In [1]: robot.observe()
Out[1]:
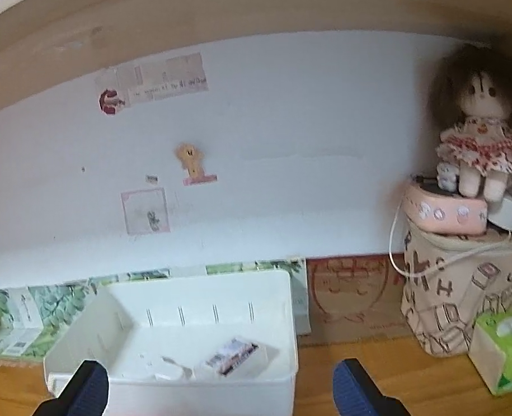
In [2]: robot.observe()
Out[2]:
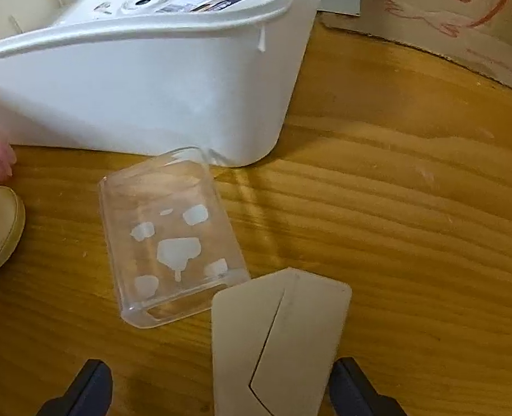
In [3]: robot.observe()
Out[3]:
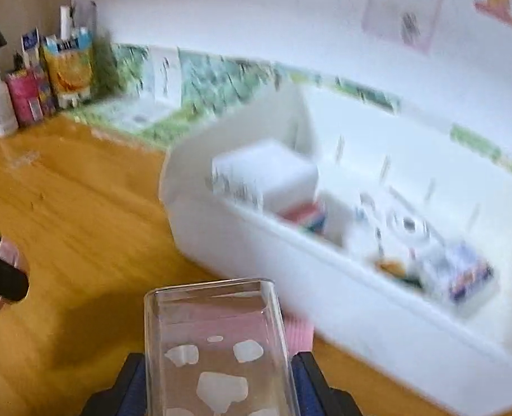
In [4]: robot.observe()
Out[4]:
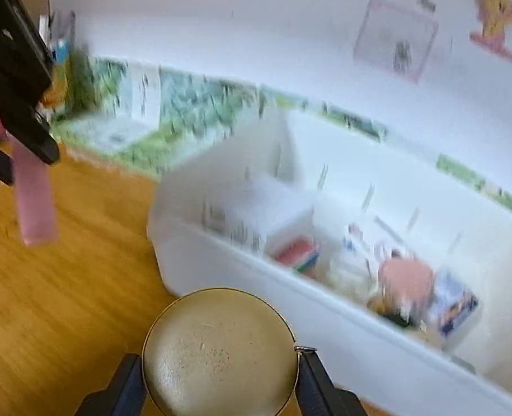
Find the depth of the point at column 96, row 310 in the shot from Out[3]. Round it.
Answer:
23 centimetres
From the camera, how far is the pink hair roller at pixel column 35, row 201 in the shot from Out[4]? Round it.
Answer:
17 centimetres
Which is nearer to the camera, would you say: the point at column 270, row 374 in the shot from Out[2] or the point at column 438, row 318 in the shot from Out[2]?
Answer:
the point at column 270, row 374 in the shot from Out[2]
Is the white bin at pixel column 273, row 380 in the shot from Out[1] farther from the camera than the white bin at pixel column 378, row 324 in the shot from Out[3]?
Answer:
yes
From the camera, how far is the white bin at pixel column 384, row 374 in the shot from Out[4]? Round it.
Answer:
18 centimetres
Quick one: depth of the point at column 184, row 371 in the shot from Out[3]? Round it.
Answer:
10 centimetres
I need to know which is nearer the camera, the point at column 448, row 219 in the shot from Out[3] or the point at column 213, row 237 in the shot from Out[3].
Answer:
the point at column 213, row 237 in the shot from Out[3]
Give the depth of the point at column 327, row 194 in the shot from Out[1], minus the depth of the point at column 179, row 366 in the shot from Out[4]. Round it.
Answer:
40 centimetres
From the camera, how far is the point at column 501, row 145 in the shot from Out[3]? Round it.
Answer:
29 centimetres
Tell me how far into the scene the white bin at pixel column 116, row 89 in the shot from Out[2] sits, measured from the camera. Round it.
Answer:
12 centimetres
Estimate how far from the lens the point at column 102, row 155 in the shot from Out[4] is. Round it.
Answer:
42 centimetres
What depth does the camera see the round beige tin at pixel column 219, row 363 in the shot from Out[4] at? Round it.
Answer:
10 centimetres
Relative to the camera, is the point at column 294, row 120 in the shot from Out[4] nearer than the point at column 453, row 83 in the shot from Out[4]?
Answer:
no
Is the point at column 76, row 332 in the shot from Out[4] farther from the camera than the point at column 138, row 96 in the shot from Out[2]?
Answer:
yes
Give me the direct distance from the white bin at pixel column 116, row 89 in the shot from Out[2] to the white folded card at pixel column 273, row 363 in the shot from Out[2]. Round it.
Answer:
12 centimetres
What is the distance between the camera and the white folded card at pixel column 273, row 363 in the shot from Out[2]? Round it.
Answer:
10 centimetres
